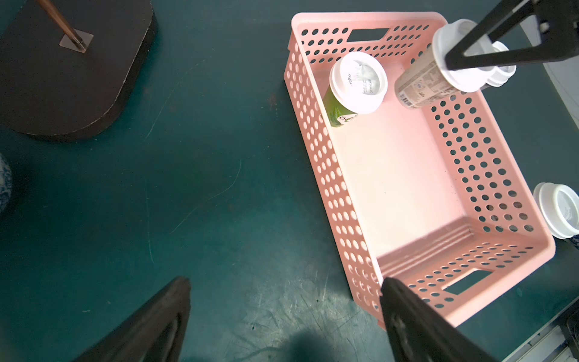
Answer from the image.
Order the spot at (317,209) and the white-lidded yogurt cup at (439,71) by distance to the camera: which is closest?
the white-lidded yogurt cup at (439,71)
Give the 3D distance separating the spot at (317,274) and the white-lidded yogurt cup at (439,71).
0.241 metres
If I'm looking through this camera, how far away is the spot at (78,157)?
0.216 metres
